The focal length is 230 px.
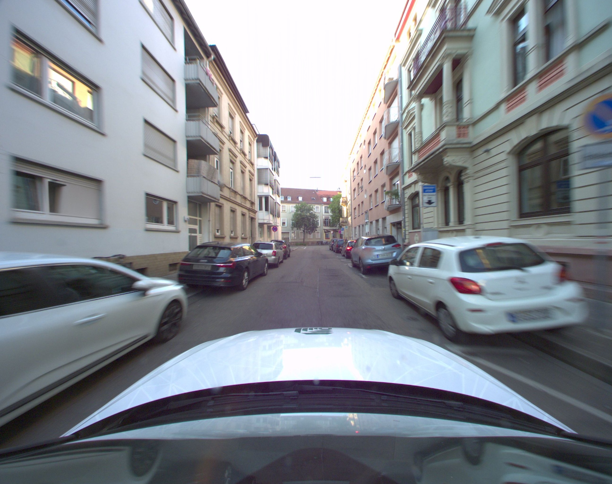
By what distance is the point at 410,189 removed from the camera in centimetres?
1369

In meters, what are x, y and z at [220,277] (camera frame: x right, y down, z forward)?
(-2.50, 1.00, 6.39)

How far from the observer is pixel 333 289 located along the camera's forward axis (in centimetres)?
698

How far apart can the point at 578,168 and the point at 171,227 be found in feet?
38.9

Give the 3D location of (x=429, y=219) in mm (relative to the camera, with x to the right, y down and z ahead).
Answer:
(6044, -1066, 11568)

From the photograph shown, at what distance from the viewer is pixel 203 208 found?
12.9 metres

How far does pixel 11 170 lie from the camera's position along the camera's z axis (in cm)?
465

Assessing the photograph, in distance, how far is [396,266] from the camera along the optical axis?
5.55 m

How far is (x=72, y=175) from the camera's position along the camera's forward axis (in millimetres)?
5935

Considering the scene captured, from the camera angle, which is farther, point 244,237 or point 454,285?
point 244,237

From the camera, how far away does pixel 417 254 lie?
4.44 metres

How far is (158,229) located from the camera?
8.88 meters

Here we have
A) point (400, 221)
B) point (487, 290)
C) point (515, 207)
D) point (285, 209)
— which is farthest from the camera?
point (285, 209)

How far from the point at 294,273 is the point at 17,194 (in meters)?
8.08

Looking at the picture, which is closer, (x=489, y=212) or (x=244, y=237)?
(x=489, y=212)

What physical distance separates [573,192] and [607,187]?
57 cm

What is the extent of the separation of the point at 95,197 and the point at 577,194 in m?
12.4

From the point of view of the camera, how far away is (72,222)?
5.92 meters

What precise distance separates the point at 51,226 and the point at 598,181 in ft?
39.3

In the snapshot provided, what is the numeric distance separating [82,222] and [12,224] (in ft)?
5.15

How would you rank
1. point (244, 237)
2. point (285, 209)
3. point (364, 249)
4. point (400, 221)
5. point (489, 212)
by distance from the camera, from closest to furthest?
point (489, 212)
point (364, 249)
point (400, 221)
point (244, 237)
point (285, 209)

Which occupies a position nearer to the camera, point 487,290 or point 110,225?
point 487,290

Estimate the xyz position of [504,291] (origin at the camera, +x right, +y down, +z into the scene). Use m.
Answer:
(2.59, 0.67, 3.05)
